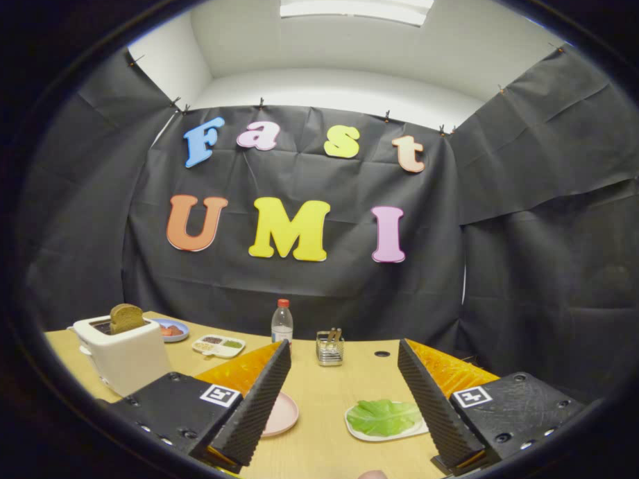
How far is it from the spot at (x=481, y=201) over to the small white divided dish near (x=220, y=346)? Roughly is fine.
129 cm

Along the viewing direction, how far away is the light wooden table near (x=334, y=385)? Roughly is fine.
42 cm

How far away does the spot at (x=378, y=81) sit from the point where this was shot? Roughly is fine.
137 cm

From the camera's point of view, how much farther is the spot at (x=506, y=172) than the small white divided dish near (x=220, y=346)? Roughly is fine.
10 cm

I want to know how far the spot at (x=481, y=201) is from the camera. Roughly is fine.
86 cm

Please tell me the depth of the spot at (x=316, y=87) as seen from the camera. Roughly is fine.
132 cm

Can you tell how far the spot at (x=460, y=324) is from the camera? Roughly is fine.
90 cm

Tell me the distance between the light wooden table near (x=334, y=385) and the spot at (x=378, y=81). Roughly is fine.
220 cm

